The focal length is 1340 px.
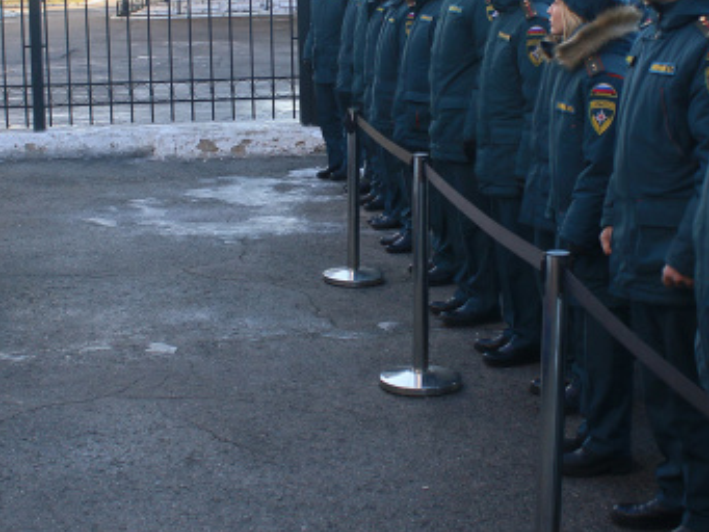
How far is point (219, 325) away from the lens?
7.10 metres

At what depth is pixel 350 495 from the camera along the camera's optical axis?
476 centimetres

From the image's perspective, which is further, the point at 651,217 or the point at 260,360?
the point at 260,360

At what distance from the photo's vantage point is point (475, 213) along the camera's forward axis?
510cm

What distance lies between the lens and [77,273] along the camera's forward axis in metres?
8.37

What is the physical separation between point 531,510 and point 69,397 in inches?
88.9

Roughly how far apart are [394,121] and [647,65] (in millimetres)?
4407

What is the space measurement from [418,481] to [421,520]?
1.21 feet

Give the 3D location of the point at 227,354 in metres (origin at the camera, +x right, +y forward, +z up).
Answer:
(-0.62, 6.55, -0.43)

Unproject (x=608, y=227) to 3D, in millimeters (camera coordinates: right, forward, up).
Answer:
(853, 4508, 130)

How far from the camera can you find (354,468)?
502 cm

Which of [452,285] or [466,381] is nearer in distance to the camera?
[466,381]

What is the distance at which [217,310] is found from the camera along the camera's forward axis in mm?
7411

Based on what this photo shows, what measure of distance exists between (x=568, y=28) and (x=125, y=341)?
2.89 metres

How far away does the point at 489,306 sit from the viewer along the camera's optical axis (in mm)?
7181

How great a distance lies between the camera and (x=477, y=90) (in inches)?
262

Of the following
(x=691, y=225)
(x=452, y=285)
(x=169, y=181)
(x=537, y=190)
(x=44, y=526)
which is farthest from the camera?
(x=169, y=181)

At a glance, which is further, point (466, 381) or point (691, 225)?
point (466, 381)

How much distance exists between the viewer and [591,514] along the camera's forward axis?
462 centimetres

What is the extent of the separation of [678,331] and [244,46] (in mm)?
22866

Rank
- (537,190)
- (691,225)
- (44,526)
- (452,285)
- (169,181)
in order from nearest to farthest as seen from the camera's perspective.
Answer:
(691,225), (44,526), (537,190), (452,285), (169,181)

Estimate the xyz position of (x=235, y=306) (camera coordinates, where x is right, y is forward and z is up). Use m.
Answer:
(-0.66, 7.50, -0.22)

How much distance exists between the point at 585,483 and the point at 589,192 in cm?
106
